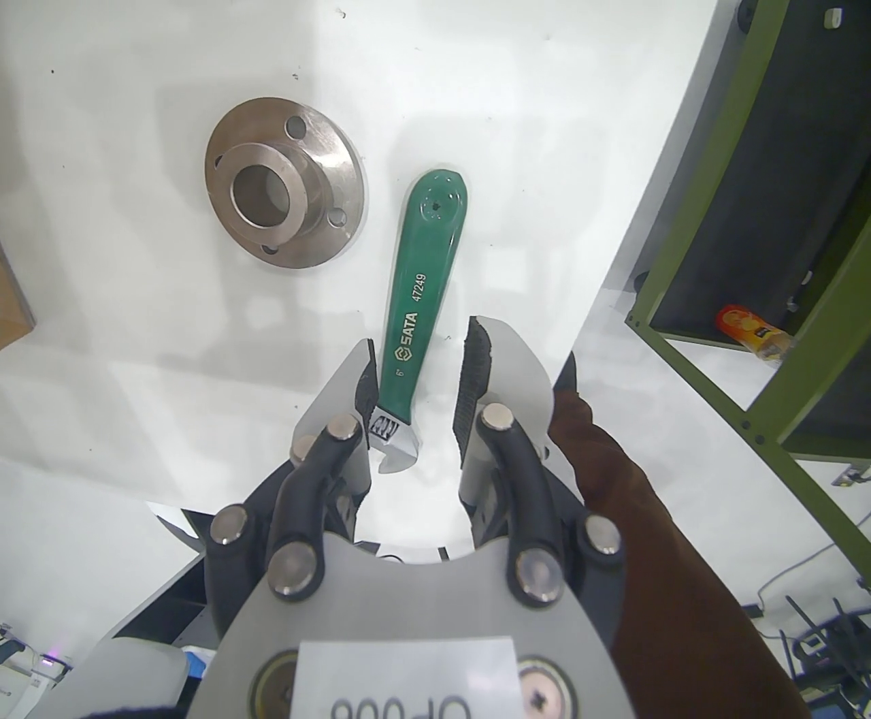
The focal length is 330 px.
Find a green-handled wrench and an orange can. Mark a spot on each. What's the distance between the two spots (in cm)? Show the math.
Green-handled wrench: at (417, 291), depth ≈ 12.6 cm
Orange can: at (753, 331), depth ≈ 56.7 cm
Offset in the image plane ≈ 64.0 cm
Depth offset = 56.7 - 12.6 = 44.1 cm
Total distance = √(offset in the image plane² + depth offset²) = √(64.0² + 44.1²) = 77.7 cm
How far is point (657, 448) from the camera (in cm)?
98.6
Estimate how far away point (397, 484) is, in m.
0.20
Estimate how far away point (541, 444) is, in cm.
8.7
